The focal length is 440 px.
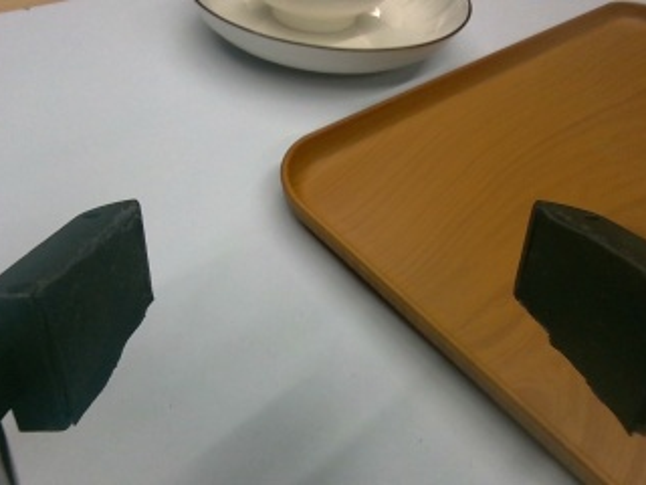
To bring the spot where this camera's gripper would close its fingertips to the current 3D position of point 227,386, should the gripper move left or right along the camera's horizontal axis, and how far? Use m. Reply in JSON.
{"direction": "left", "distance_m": 0.034}

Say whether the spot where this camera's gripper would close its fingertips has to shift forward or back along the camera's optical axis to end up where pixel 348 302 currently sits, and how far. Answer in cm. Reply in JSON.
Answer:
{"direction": "forward", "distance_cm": 4.5}

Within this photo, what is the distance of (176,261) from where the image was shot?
0.157 metres

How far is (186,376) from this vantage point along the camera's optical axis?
13.0 cm

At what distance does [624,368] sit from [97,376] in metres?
0.088

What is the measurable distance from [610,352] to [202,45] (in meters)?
0.272

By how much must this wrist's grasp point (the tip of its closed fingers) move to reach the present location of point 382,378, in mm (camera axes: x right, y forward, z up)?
(14, 27, -37)

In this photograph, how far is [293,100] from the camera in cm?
24.0

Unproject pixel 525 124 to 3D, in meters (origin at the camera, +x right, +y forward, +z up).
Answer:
(0.111, 0.245, 0.065)

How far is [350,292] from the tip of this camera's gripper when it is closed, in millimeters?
50

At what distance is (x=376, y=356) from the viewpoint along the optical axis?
14.5 cm

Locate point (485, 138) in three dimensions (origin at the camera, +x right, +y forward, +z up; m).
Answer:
(0.085, 0.232, 0.054)

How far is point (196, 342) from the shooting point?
0.138 meters

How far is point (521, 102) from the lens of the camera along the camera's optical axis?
10.31 inches

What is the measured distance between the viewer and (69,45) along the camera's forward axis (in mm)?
256

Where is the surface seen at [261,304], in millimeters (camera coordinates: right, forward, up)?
(-22, 151, -21)

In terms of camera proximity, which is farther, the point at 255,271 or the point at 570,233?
the point at 255,271

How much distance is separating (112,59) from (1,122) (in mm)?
77

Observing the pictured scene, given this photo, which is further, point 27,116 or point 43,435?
point 27,116

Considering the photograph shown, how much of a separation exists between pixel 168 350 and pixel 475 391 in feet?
0.322

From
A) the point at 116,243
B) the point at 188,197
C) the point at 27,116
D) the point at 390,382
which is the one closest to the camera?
the point at 116,243

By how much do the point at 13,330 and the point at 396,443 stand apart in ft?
0.345

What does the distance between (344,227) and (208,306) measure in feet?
0.206

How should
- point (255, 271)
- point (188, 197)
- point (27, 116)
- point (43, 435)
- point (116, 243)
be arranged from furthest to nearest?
1. point (27, 116)
2. point (188, 197)
3. point (255, 271)
4. point (43, 435)
5. point (116, 243)

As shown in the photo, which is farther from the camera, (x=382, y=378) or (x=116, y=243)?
(x=382, y=378)

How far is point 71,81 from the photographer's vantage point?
229mm

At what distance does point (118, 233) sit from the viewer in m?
0.078
